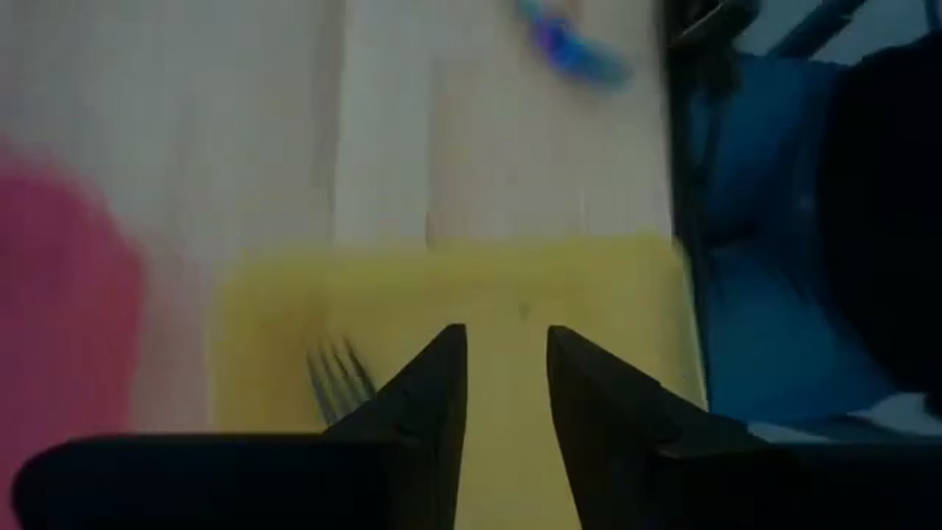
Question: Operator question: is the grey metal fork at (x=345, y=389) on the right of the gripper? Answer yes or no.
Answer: No.

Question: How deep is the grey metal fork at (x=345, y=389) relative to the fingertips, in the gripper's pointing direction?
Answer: About 9.5 centimetres.

